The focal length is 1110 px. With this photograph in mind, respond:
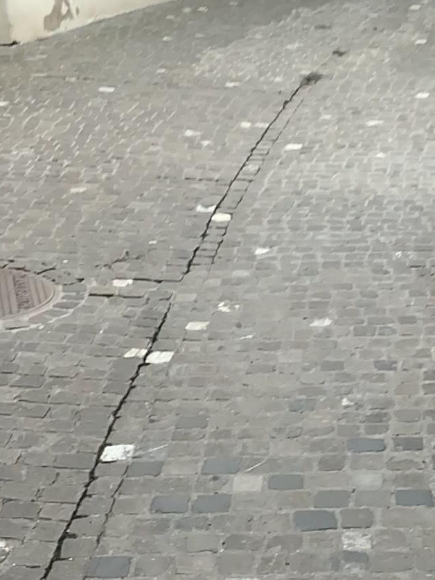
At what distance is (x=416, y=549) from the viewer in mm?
2718

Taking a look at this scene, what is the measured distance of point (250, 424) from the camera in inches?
138

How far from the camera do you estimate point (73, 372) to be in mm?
3915

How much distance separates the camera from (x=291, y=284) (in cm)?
474

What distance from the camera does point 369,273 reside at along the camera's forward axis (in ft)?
15.8

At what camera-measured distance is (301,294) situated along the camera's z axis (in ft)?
15.1
